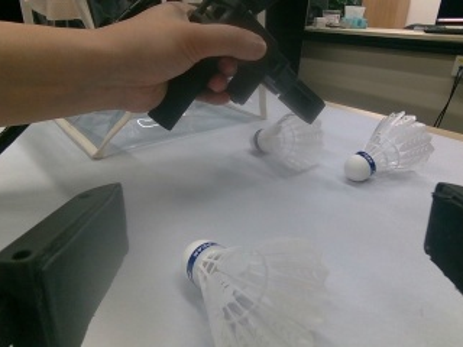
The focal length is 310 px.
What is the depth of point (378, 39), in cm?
148.7
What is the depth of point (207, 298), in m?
0.144
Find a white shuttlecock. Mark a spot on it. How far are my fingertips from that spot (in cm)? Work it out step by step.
Where the fingertips would meet: at (271, 196), depth ≈ 11.2 cm
White shuttlecock: at (400, 148), depth ≈ 29.2 cm
Ahead = object depth − fingertip depth = 29.2 − 11.2 = 18.0 cm
Right of the fingertips ≈ 13.5 cm
Down from the fingertips ≈ -3.2 cm
Straight-line distance = √(ahead² + right² + down²) = √(18.0² + 13.5² + (-3.2)²) = 22.7 cm
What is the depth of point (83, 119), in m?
0.433
